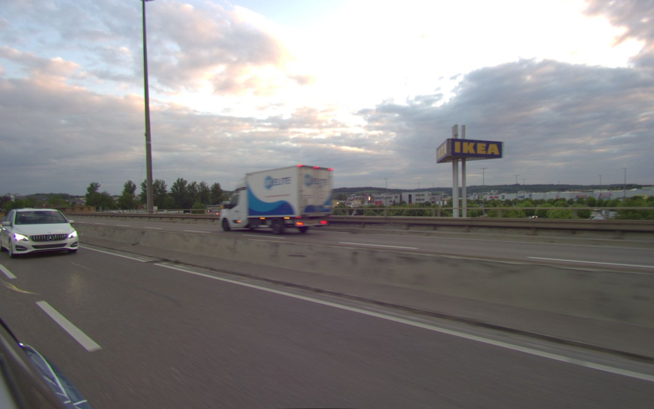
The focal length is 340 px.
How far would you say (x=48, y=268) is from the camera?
28.8 ft

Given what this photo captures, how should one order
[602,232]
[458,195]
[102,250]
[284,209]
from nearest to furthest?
[602,232] → [102,250] → [284,209] → [458,195]

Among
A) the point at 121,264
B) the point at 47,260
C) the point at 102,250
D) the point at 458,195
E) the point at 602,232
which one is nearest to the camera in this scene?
the point at 121,264

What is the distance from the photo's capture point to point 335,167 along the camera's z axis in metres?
14.5

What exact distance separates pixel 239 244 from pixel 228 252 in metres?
0.55

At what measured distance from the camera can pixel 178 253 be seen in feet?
33.6

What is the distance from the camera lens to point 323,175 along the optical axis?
1393 cm

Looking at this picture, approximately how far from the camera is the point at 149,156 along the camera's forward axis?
4865 centimetres

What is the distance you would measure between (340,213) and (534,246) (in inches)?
282

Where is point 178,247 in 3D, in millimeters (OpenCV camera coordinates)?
(-4541, 1361, 10765)

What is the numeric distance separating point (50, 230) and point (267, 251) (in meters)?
9.59

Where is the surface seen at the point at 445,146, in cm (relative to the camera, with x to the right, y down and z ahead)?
(2306, -1038, 6327)

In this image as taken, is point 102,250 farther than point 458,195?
No

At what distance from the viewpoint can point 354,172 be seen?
1555 cm

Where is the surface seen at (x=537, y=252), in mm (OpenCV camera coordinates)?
(5759, 1282, 9076)

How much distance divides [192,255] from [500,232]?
11246 millimetres

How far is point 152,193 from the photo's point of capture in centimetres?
4901

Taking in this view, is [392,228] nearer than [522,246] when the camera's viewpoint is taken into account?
No

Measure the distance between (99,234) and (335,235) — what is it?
11.2 m

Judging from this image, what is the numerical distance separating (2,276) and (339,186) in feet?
35.6

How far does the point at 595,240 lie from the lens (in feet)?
35.7

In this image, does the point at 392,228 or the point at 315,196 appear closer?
the point at 315,196

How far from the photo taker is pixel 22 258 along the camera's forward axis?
1064 centimetres
